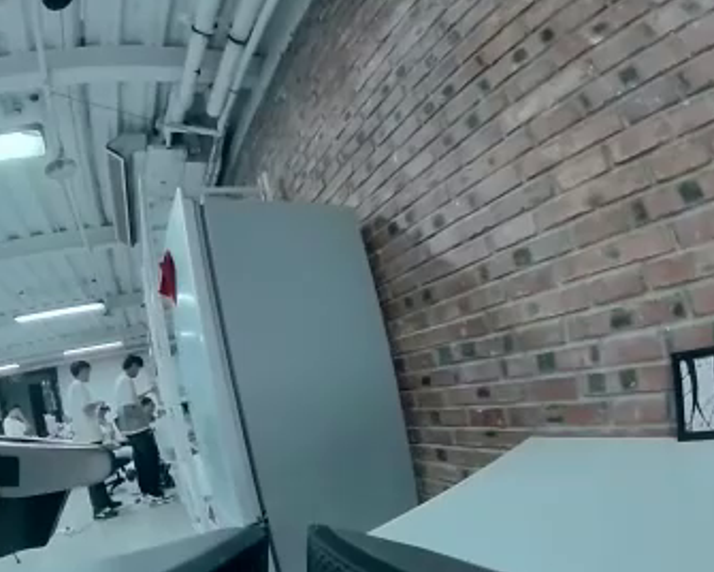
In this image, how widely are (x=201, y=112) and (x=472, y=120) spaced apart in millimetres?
1546

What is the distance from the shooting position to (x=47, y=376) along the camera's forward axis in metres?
3.001

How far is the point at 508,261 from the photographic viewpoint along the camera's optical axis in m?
0.753

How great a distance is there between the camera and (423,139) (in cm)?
92.3

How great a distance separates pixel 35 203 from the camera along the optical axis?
6.268 feet

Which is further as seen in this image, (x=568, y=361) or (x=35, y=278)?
(x=35, y=278)

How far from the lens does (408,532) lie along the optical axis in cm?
37.5

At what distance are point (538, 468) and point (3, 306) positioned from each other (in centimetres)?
497.2

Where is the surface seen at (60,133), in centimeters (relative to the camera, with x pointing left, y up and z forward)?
(183.9, 116.0, 156.6)

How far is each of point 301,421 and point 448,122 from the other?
85.3cm

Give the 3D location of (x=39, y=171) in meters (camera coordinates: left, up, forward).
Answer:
(2.235, 1.026, 1.701)

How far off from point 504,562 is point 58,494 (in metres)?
0.438

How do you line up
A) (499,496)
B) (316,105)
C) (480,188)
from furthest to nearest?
(316,105)
(480,188)
(499,496)

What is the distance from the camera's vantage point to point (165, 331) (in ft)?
3.376

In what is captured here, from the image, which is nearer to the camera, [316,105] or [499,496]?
[499,496]

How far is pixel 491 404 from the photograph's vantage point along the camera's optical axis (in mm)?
775

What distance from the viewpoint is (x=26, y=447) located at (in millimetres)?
108

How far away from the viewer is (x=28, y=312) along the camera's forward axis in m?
2.606

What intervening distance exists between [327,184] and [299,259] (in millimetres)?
537

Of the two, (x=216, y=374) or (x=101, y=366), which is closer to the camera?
(x=216, y=374)

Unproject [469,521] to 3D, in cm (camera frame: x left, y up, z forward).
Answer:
(-17.8, -31.9, 37.8)

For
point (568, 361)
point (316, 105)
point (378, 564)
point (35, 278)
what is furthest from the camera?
point (35, 278)

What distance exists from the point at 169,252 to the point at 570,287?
3.335 ft
